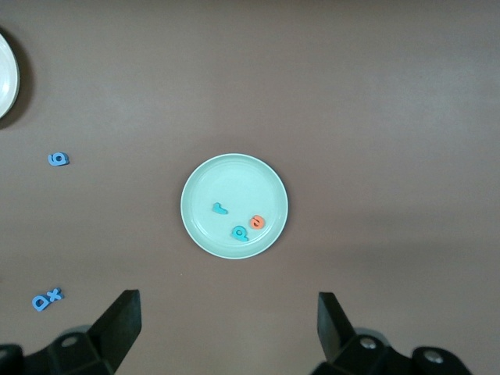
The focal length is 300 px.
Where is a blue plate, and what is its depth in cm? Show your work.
Location: (233, 201)
Edges: (180, 206), (287, 206)
Size in the image = 287 - 180 = 107 px
Physical size ≈ 19.9 cm
Depth = focal length * physical size / size in the image = 300 * 19.9 / 107 = 55.8 cm
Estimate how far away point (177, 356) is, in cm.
63.1
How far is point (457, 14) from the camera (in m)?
0.53
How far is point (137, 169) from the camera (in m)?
0.58
